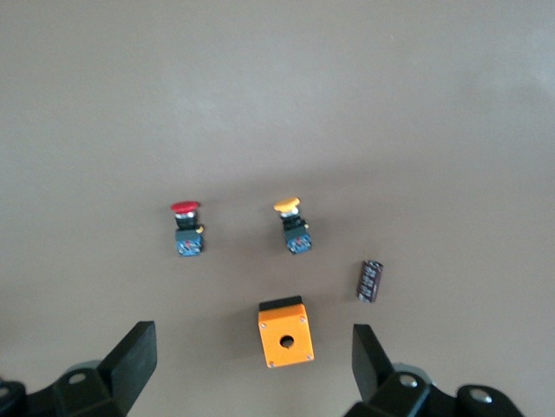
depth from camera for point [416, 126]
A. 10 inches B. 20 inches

B.

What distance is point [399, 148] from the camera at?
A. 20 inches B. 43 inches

A.

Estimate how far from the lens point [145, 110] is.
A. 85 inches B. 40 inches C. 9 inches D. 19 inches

D.

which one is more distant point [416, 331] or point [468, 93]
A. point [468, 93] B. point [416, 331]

B.

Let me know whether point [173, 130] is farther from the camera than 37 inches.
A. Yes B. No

B.

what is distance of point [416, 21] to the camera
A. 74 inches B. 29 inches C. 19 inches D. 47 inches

C.

